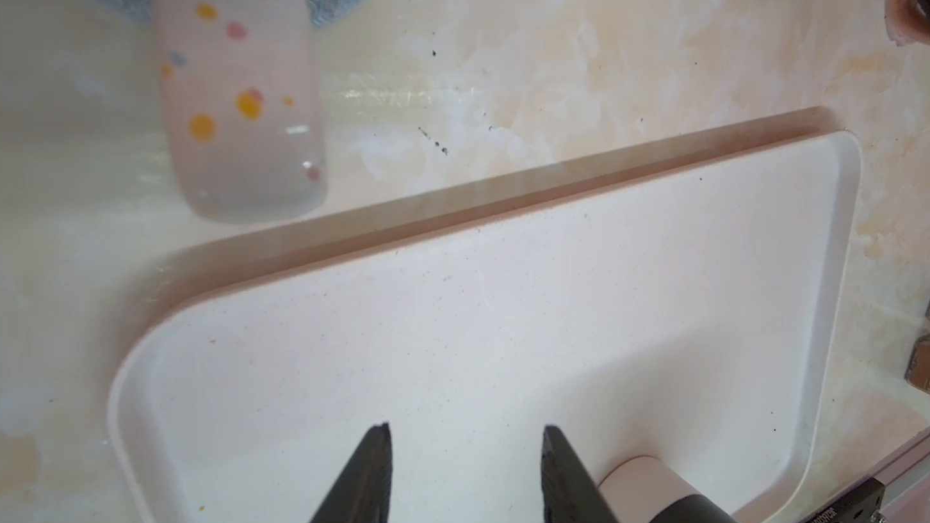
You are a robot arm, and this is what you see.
Q1. Before grasping the tray at column 590, row 291, does the gripper need to go left? Yes or no?
A1. no

Q2. What is the remaining forward travel for the fingers to reach the tray at column 590, row 291, in cm? Reply in plain English.
A2. 10.3 cm forward.

